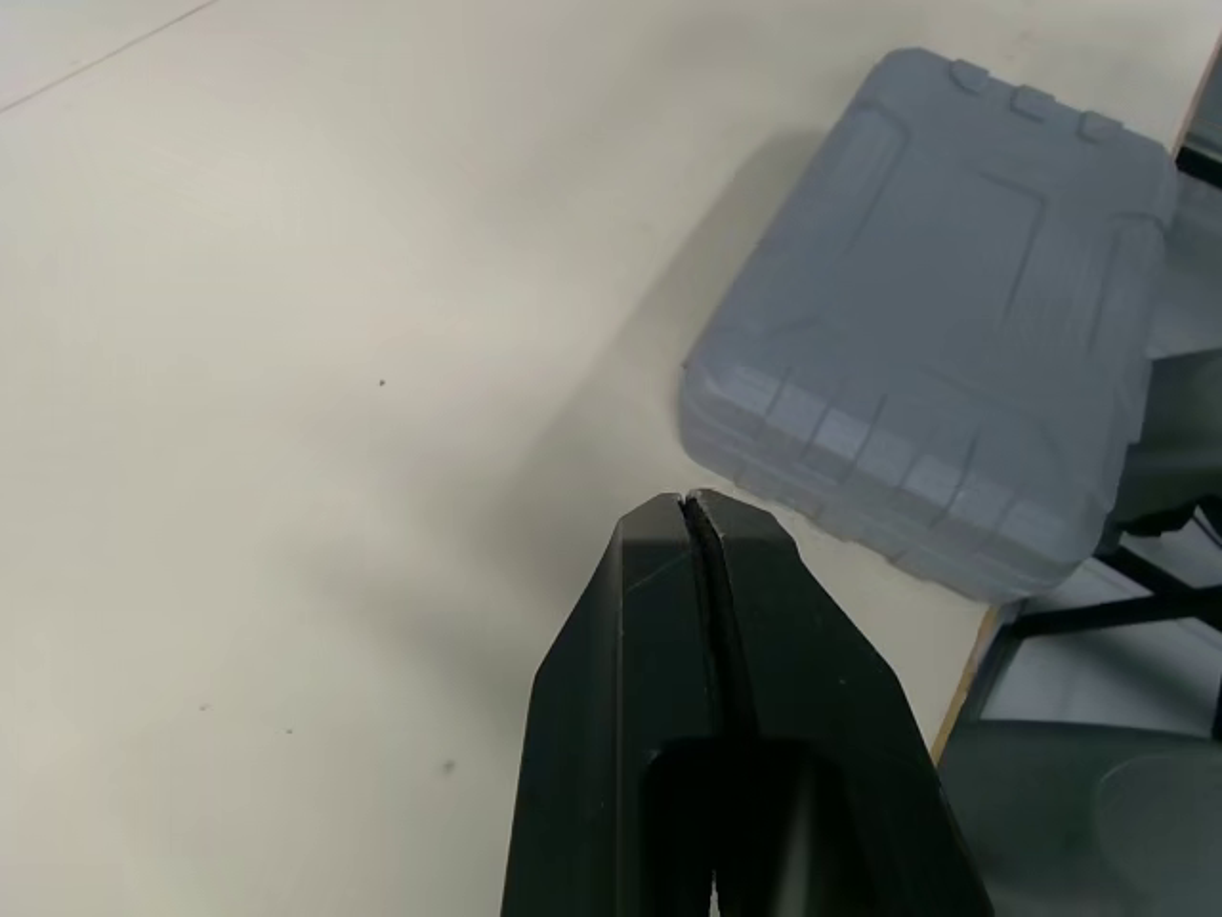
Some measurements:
camera depth of the case (centimetres): 20.6
required jaw opening for the case (centimetres): 11.9
